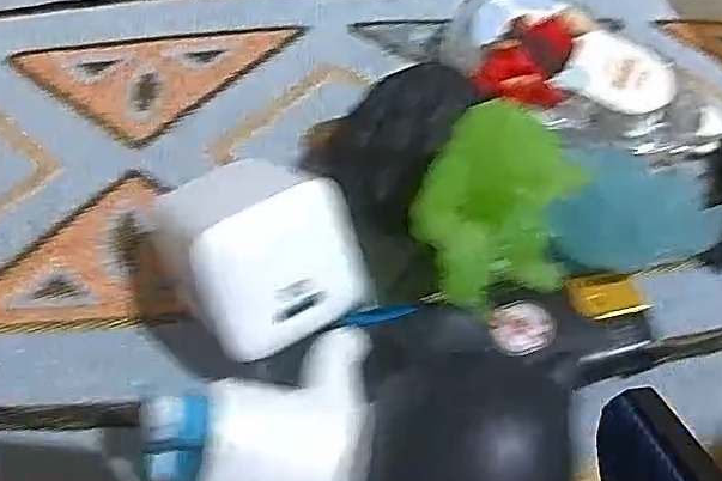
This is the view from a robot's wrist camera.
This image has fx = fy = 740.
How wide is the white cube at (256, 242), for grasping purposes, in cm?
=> 3.2
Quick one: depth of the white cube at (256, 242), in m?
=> 0.120
